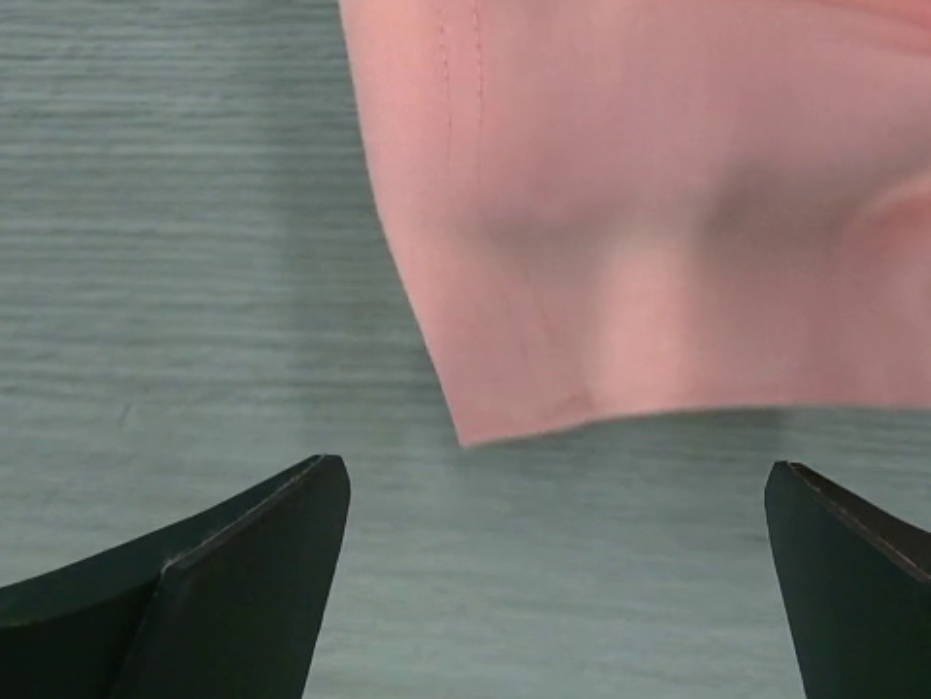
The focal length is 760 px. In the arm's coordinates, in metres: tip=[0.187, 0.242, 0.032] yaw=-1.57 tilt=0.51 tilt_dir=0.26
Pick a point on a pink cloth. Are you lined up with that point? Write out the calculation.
Pink cloth: at (693, 169)
Spot straight below the gripper: (567, 435)
Offset right in the picture ≈ 0.024 m
Offset up in the picture ≈ 0.058 m
Picture right, in the arm's axes = (cos(yaw), sin(yaw)) = (cos(-1.57), sin(-1.57)) = (0.001, -1.000)
Picture up, in the arm's axes = (-sin(yaw), cos(yaw)) = (1.000, 0.001)
Move = offset right * picture right + offset up * picture up = 0.024 * (0.001, -1.000) + 0.058 * (1.000, 0.001) = (0.058, -0.024) m
Goal = tip + move = (0.187, 0.242) + (0.058, -0.024) = (0.245, 0.218) m
Length of the move = sqrt(0.058^2 + (-0.024)^2) = 0.063 m
Lined up (within 0.02 m)? 0.063 >= 0.02, so no
